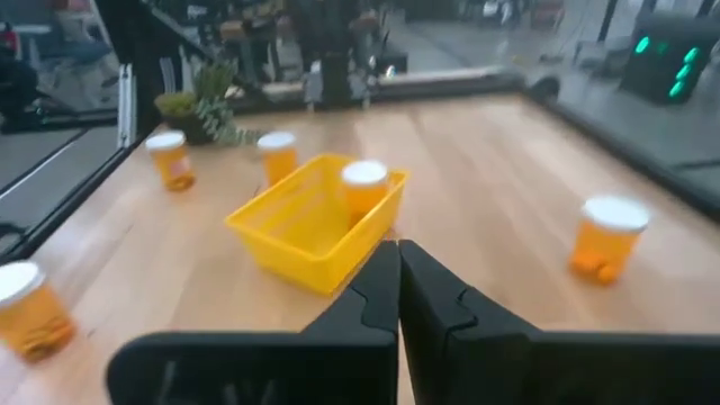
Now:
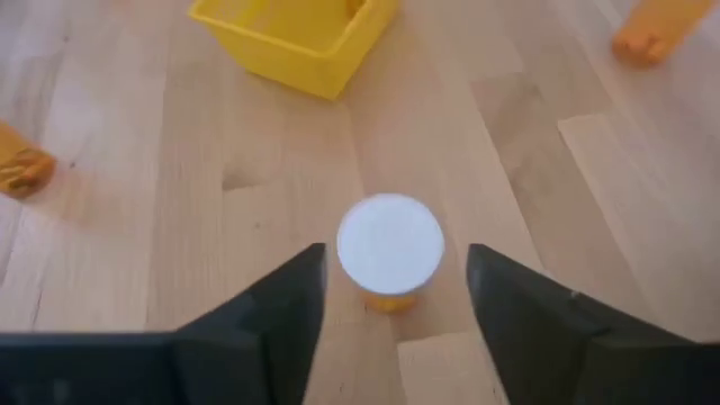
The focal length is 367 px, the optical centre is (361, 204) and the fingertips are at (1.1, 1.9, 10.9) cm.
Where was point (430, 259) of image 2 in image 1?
out of view
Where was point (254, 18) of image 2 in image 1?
[275, 226]
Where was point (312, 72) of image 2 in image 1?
[310, 271]
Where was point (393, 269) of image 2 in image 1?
out of view
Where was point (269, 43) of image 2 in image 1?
[279, 246]
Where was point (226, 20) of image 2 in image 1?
[254, 227]
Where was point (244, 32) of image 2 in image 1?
[264, 237]
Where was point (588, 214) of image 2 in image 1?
out of view
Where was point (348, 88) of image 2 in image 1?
[342, 284]
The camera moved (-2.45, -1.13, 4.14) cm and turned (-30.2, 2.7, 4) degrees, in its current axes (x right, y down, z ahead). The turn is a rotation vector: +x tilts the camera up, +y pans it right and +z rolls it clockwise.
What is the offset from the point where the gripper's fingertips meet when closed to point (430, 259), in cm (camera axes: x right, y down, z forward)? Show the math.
Same point in image 1: out of view, so can't triangulate
Depth ≈ 15.9 cm
Right of the camera = (x - centre x) × depth / focal length = (430 - 361) × 15.9 / 367 = 3.0 cm
Down from the camera = (y - centre y) × depth / focal length = (259 - 204) × 15.9 / 367 = 2.4 cm
From the fingertips = (right, down, depth) - fingertips = (3.0, 2.4, 15.9) - (1.1, 1.9, 10.9) = (1.9, 0.5, 5.0) cm
Is that point where the fingertips would close? no
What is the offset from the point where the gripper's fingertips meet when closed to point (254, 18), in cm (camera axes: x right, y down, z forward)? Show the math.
Same point in image 1: (275, 226)
Lens distortion: small
Corrected for the turn = (275, 226) rotated by (30.2, -2.7, -4) degrees = (240, 26)
Parallax in x = 240 - 254 = -14 px
Pixels from centre = 240 - 361 = -121 px
Depth = (focal length × move right - pixels from centre × move ahead) / parallax = (367 × (-2.45) - (-121) × 4.14) / (-14) = (-899.15 - (-500.94)) / (-14) = -398.21 / (-14) = 28.4 cm
Right of the camera = (x - centre x) × depth / focal length = (254 - 361) × 28.4 / 367 = -8.3 cm
Down from the camera = (y - centre y) × depth / focal length = (18 - 204) × 28.4 / 367 = -14.4 cm
From the fingertips = (right, down, depth) - fingertips = (-8.3, -14.4, 28.4) - (1.1, 1.9, 10.9) = (-9.4, -16.3, 17.5) cm
Is that point where the fingertips would close? no
